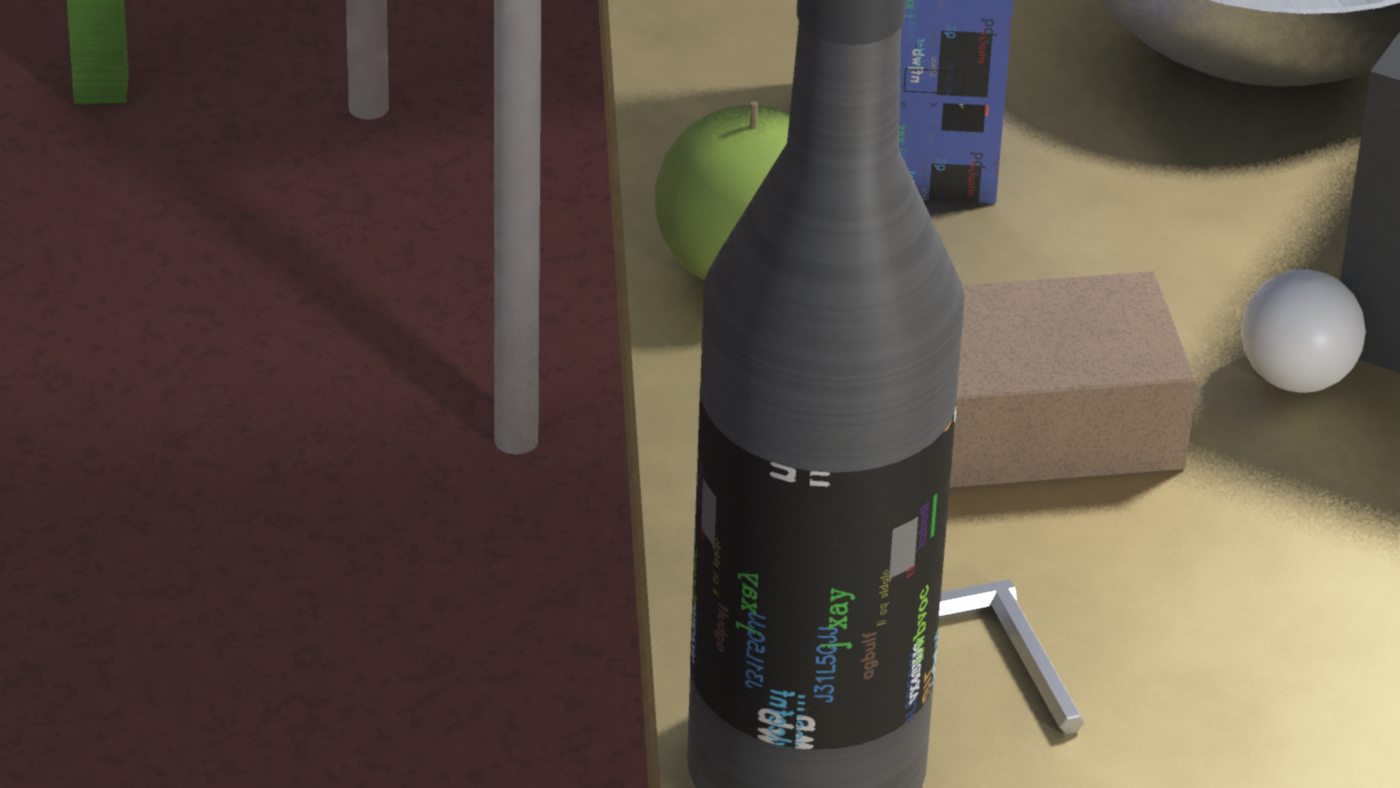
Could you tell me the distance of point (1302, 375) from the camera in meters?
1.570

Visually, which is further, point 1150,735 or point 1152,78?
point 1152,78

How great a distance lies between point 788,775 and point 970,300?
23.4cm

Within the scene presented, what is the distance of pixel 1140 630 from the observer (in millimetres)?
1493

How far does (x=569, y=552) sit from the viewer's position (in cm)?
283.0

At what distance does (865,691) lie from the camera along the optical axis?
4.512ft

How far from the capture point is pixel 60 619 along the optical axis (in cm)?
276.9

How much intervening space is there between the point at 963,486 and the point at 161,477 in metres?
1.396

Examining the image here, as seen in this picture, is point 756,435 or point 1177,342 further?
point 1177,342

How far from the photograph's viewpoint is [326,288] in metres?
3.031

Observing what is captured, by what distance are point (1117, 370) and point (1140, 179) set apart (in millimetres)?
171

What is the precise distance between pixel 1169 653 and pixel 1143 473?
0.300 ft

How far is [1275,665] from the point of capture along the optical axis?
1.482 meters

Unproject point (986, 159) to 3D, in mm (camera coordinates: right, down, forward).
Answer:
(104, -85, 1660)

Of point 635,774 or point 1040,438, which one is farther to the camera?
point 635,774

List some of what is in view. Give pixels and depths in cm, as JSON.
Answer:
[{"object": "box", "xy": [1070, 381], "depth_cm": 152.9}]

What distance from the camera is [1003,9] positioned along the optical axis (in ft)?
5.311

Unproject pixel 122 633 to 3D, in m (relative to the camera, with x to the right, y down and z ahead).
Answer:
(-0.350, 0.145, 2.760)
